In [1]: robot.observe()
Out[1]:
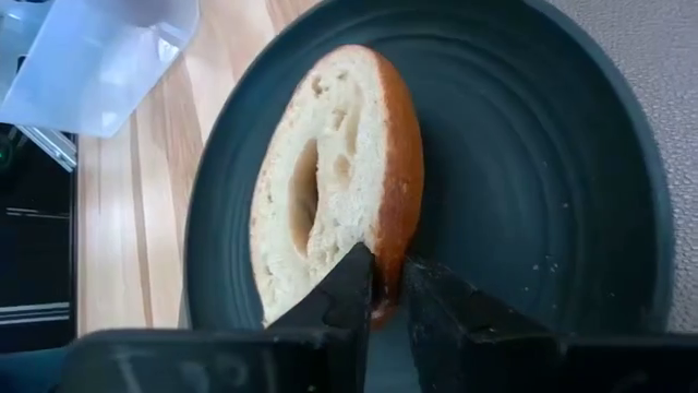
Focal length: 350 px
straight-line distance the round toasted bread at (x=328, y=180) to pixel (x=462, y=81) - 2.4 inches
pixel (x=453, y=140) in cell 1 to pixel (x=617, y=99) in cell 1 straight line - 2.0 inches
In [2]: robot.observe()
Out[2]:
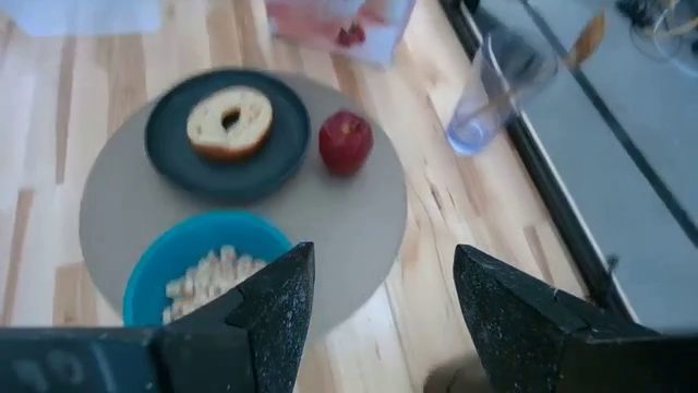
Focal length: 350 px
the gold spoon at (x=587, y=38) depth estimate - 13.2 inches
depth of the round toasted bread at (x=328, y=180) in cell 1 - 4.6 inches
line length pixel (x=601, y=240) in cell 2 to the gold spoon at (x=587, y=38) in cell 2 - 56.3 inches
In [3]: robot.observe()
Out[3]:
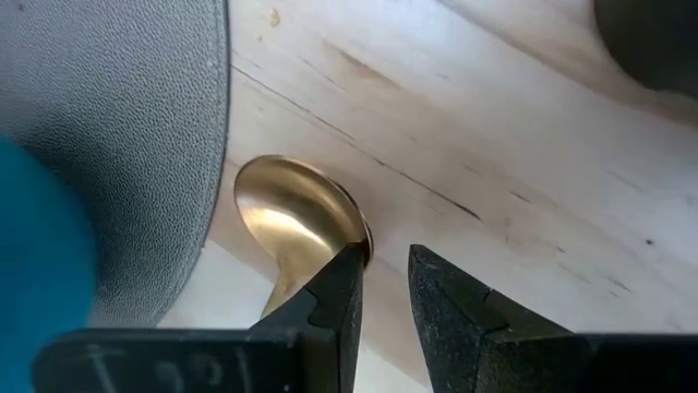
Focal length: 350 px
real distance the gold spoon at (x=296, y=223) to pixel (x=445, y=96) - 2.5 inches
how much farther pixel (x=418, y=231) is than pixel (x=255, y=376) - 3.3 inches
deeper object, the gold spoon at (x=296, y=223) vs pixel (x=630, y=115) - The gold spoon at (x=296, y=223)
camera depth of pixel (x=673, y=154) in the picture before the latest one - 69.1 inches
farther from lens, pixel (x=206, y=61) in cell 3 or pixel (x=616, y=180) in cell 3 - Pixel (x=206, y=61) in cell 3
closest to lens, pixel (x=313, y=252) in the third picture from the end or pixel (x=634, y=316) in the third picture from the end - Pixel (x=634, y=316) in the third picture from the end
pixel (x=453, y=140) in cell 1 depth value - 5.1 inches
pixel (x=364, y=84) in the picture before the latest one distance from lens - 21.1 inches
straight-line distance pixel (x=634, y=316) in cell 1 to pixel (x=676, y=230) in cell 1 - 1.3 inches
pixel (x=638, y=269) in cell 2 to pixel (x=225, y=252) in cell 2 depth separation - 42.0 inches
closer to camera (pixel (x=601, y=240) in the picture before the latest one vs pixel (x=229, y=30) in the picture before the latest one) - Pixel (x=229, y=30) in the picture before the latest one
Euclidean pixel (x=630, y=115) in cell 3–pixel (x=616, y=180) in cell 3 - 0.7 inches
